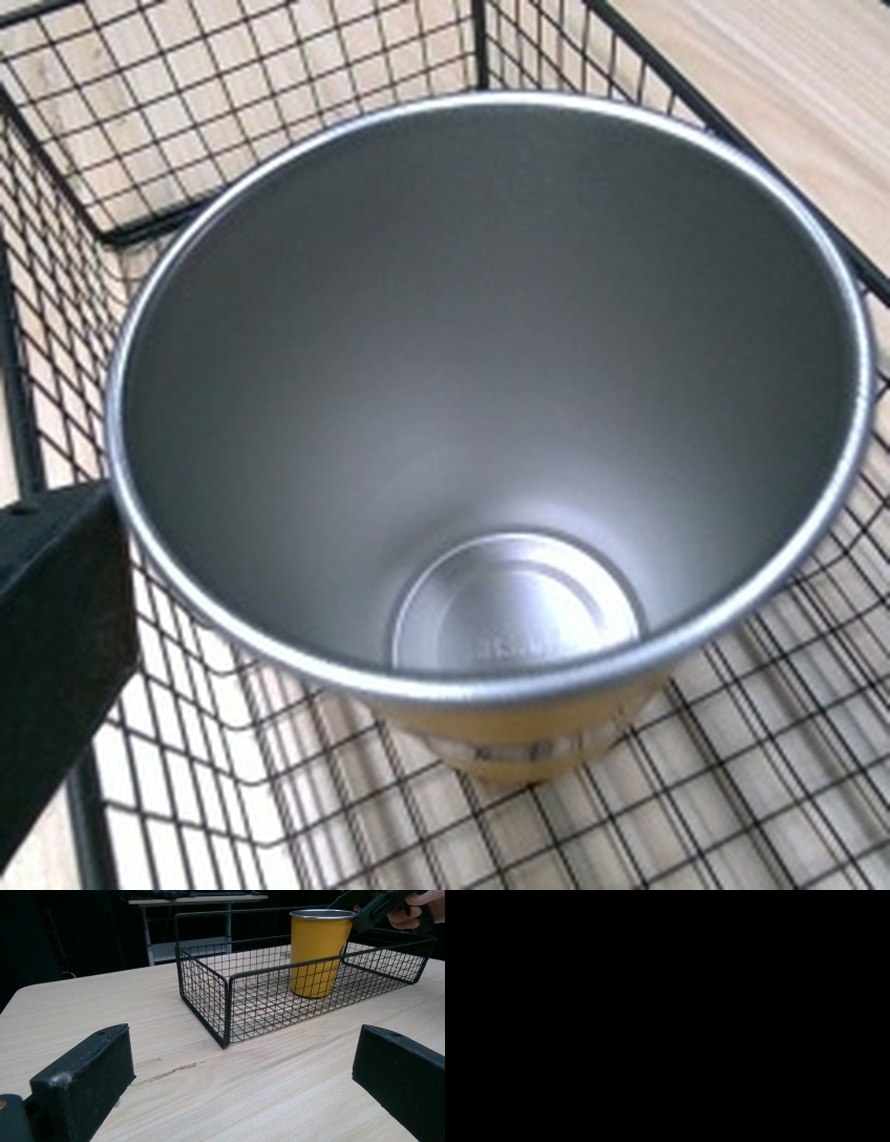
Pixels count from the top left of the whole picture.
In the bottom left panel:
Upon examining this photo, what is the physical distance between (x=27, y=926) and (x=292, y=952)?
1.507 m

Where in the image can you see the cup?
[317,953]

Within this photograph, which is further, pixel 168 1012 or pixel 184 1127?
pixel 168 1012

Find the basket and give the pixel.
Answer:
(210,995)

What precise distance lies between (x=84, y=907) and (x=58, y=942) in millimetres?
289

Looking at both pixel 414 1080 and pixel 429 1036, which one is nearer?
pixel 414 1080

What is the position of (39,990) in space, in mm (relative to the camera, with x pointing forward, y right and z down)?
(395, -321, -45)

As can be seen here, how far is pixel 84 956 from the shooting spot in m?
1.587

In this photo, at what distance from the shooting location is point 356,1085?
0.642 ft

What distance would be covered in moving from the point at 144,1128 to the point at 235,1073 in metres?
0.089

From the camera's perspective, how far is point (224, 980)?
0.207 meters

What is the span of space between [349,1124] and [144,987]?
35.2 cm

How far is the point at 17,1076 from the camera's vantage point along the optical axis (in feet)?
0.704

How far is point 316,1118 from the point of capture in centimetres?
17.0

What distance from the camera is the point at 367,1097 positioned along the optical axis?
0.607 feet

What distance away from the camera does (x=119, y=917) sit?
1554mm

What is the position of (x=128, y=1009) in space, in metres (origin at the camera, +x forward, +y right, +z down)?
(0.327, -0.135, -0.010)

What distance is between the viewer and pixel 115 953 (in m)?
1.638

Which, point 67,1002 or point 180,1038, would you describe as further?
point 67,1002
